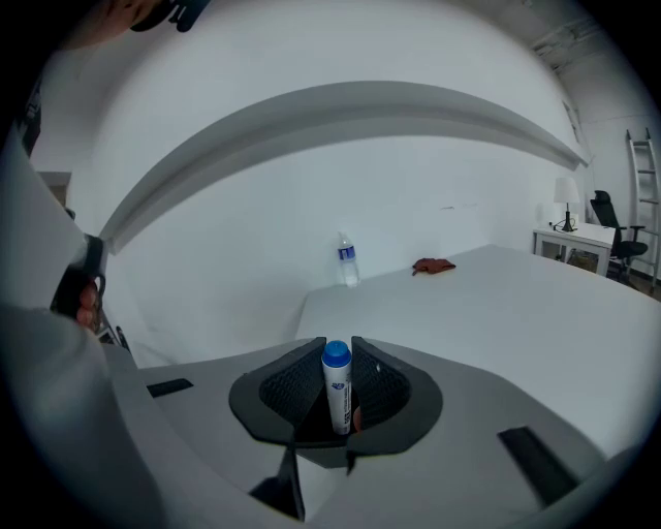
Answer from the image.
Operator: Check: the point at 201,169 nearer than 50 in to camera? Answer yes or no.
Robot: yes
Operator: For this photo, is the point at 411,184 or the blue cap at pixel 337,354 closer to the camera?
Robot: blue cap at pixel 337,354
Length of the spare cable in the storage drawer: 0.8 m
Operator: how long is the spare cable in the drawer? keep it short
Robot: 0.8 m
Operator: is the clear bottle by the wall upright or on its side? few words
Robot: Standing upright
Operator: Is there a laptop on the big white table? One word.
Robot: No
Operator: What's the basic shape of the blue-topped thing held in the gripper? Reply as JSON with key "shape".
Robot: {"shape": "cylinder"}
